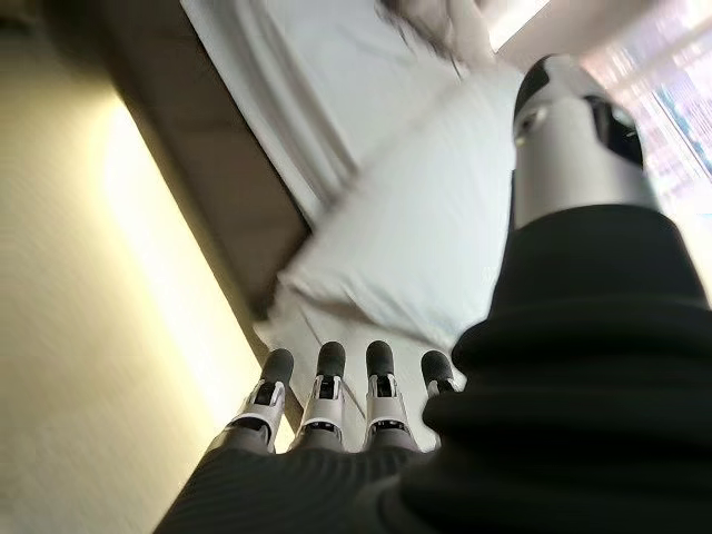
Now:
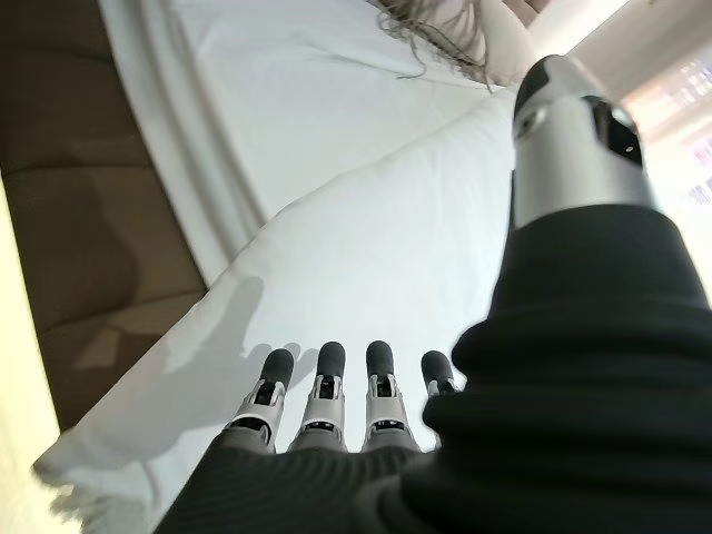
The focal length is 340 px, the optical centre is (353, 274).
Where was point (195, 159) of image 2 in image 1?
[288, 123]
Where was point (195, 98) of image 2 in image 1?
[289, 79]
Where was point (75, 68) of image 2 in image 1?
[178, 51]
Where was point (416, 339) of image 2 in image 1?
[456, 224]
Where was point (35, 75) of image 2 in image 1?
[155, 56]
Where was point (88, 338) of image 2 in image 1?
[242, 242]
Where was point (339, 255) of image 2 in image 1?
[409, 179]
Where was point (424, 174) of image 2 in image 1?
[443, 132]
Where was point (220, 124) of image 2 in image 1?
[313, 98]
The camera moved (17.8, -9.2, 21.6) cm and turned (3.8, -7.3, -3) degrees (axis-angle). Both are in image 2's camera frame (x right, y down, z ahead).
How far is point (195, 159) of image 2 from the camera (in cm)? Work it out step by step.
Match in image 1: (288, 123)
Lens distortion: small
Corrected for the turn = (288, 123) rotated by (-3.8, 7.3, 3) degrees = (340, 149)
Disparity in x = 340 - 195 = 145 px
Pixels from centre = 340 - 353 = -13 px
Depth = (focal length * move right - pixels from centre * move ahead) / disparity = (340 * 17.8 - (-13) * 21.6) / 145 = (6052 - (-280.8)) / 145 = 6332.8 / 145 = 43.7 cm
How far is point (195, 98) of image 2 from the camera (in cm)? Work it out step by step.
Match in image 1: (289, 79)
Lens distortion: small
Corrected for the turn = (289, 79) rotated by (-3.8, 7.3, 3) degrees = (344, 108)
Disparity in x = 344 - 195 = 149 px
Pixels from centre = 344 - 353 = -9 px
Depth = (focal length * move right - pixels from centre * move ahead) / disparity = (340 * 17.8 - (-9) * 21.6) / 149 = (6052 - (-194.4)) / 149 = 6246.4 / 149 = 41.9 cm
